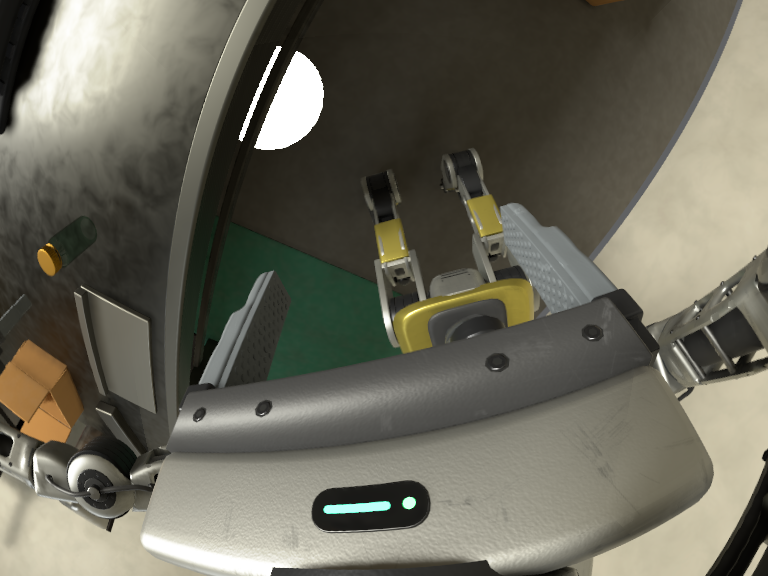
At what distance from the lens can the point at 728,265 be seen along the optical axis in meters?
0.779

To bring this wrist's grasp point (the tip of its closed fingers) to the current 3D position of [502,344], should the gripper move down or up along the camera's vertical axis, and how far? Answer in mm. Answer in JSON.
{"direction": "down", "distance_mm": 27}

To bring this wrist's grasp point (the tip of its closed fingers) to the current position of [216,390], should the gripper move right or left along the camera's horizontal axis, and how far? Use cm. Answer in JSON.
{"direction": "left", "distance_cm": 4.6}

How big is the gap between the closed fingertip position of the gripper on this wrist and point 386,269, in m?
0.590

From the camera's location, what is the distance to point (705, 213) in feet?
3.036

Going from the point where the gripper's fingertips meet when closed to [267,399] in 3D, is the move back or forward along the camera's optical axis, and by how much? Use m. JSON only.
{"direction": "back", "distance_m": 0.085}

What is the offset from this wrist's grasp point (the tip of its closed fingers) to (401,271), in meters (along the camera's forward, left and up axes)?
(0.626, -0.040, 0.024)

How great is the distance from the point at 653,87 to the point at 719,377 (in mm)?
1685

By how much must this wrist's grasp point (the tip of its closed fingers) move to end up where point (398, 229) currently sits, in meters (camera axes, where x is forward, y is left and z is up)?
(0.620, -0.033, 0.125)

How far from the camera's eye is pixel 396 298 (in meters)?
0.716

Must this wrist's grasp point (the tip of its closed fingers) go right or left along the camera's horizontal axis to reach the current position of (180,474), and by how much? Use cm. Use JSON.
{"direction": "left", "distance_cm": 4.7}

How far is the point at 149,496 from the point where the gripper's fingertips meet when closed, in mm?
357

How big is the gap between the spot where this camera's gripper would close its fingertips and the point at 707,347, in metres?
0.292

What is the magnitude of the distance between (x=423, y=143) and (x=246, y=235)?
35.64 inches

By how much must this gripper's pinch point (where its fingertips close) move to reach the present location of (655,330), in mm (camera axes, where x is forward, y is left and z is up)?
(118, -299, -63)

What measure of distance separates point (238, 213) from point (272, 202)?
7.18 inches

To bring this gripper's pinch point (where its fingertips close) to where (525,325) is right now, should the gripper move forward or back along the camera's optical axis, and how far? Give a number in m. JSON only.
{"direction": "back", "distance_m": 0.089}

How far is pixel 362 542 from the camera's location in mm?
37

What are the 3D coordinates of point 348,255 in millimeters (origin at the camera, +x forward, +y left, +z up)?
(1522, 168, 154)

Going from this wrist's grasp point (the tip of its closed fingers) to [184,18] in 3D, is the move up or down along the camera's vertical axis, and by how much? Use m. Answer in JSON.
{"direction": "up", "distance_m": 0.393}
